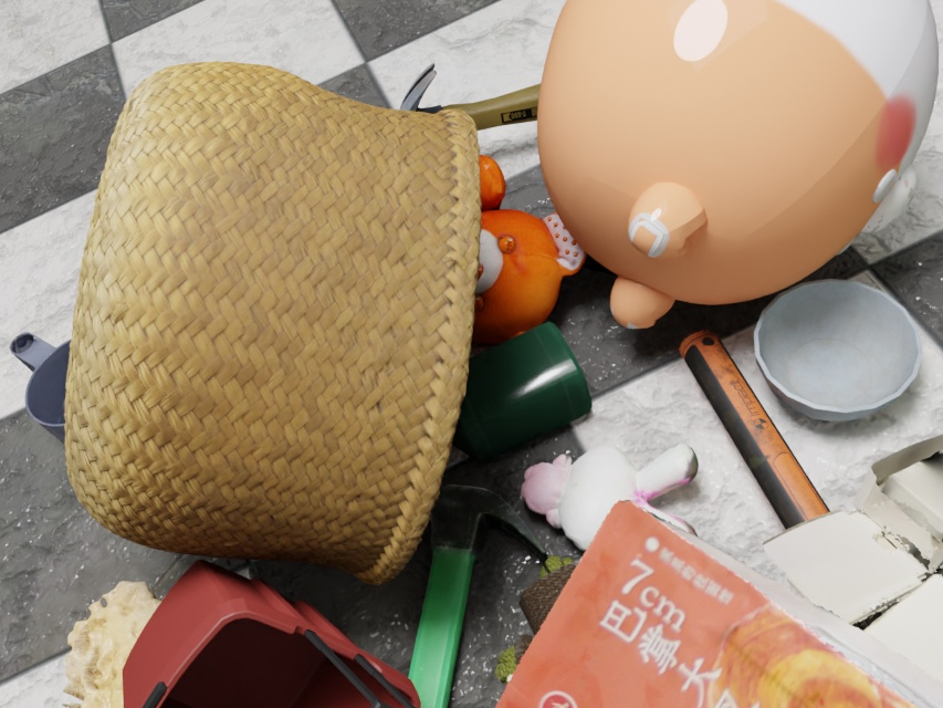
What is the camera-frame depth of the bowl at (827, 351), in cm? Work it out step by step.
Edge pixels: (753, 349), (920, 349)
True size parallel to the image plane ≈ 11.2 cm
Size in pixels = 920 - 753 = 167 px
Focal length ≈ 1010 px
Depth = focal length * true size / size in pixels = 1010 * 11.2 / 167 = 67.7 cm
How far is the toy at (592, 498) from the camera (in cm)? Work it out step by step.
Edge pixels: (521, 496), (698, 468)
True size parallel to the image plane ≈ 11.9 cm
Size in pixels = sqrt((698 - 521)^2 + (496 - 468)^2) = 179 px
Depth = focal length * true size / size in pixels = 1010 * 11.9 / 179 = 67.1 cm
